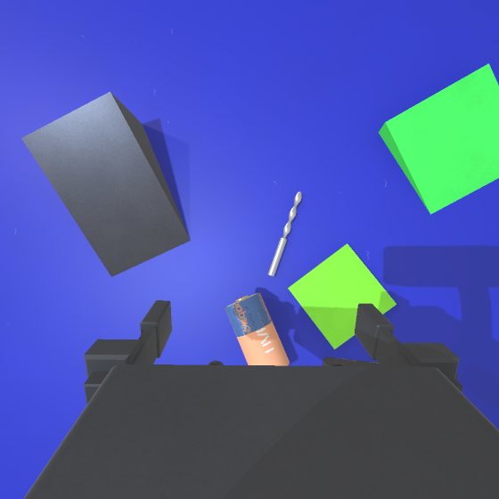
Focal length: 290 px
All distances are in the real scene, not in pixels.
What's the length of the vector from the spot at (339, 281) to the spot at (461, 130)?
about 0.13 m

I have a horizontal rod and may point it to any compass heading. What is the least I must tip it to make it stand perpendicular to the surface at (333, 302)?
about 90°

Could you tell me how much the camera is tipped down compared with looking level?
about 82°

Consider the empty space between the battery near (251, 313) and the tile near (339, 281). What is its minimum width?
about 0.02 m

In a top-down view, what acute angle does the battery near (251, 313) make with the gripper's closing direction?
about 66°

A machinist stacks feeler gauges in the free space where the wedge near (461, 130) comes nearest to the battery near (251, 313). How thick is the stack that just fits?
about 0.13 m

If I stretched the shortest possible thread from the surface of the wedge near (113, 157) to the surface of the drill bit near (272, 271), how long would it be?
about 0.06 m

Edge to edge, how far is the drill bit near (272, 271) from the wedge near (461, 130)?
about 0.07 m

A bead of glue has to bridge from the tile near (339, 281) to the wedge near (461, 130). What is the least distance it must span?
about 0.06 m

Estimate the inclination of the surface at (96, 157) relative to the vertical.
about 68°

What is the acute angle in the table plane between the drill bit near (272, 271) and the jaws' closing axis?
about 71°

